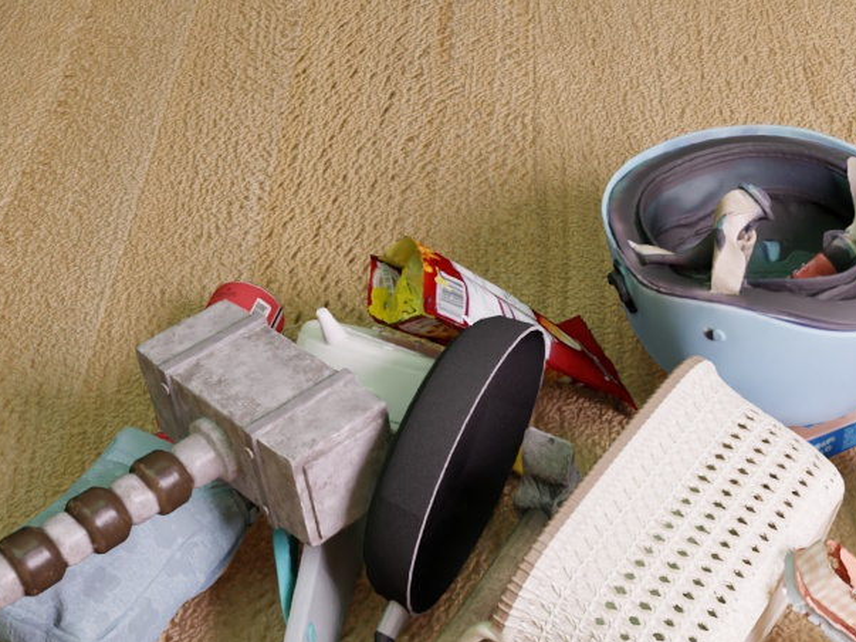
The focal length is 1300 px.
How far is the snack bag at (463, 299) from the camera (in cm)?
97.2
